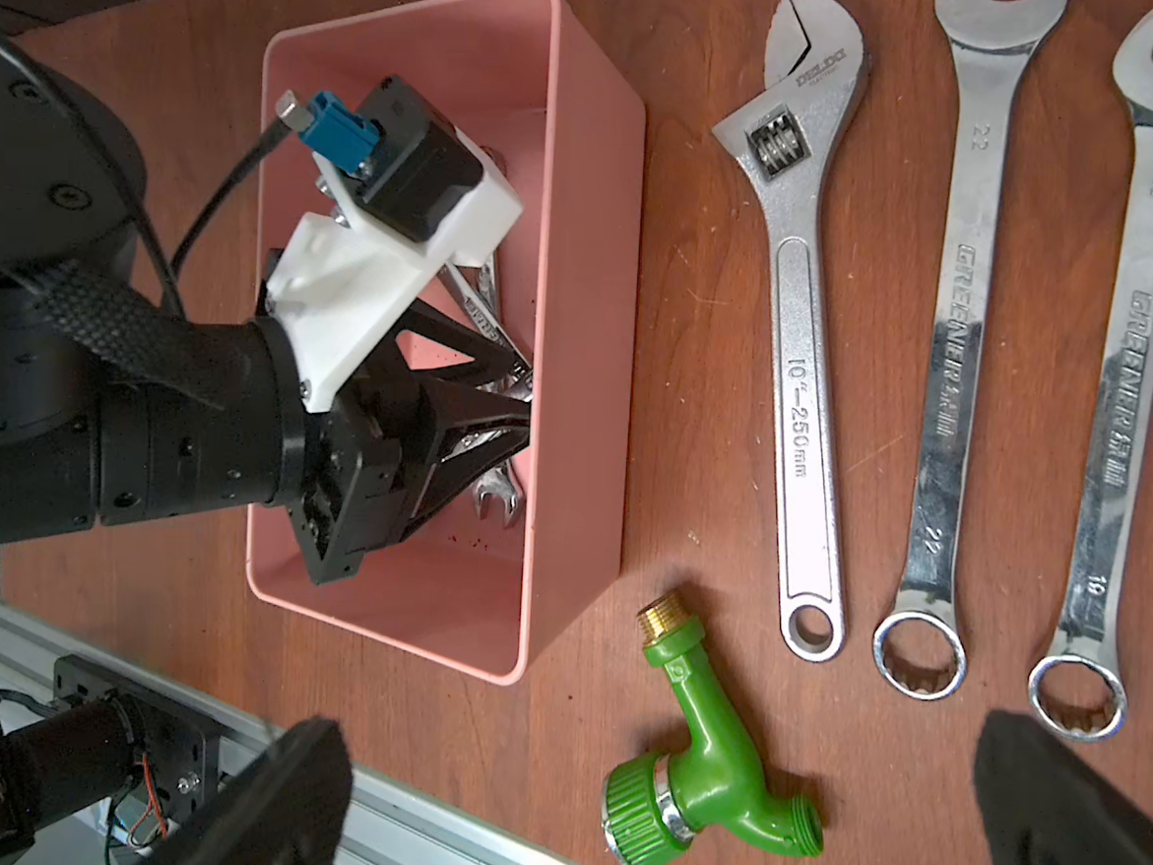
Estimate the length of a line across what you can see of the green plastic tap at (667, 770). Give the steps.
Real size ≈ 6.7 cm
Edge pixels: (603, 810), (743, 724)
Apparent size = √((743 - 603)² + (810 - 724)²) = 164 px
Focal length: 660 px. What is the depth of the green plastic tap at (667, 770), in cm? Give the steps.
Distance = focal length · real size / apparent size = 660 · 6.7 / 164 = 27.0 cm
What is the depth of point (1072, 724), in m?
0.226
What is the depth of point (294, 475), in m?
0.218
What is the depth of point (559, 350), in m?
0.234
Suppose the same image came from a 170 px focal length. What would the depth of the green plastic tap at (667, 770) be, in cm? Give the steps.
Distance = focal length · real size / apparent size = 170 · 6.7 / 164 = 6.9 cm
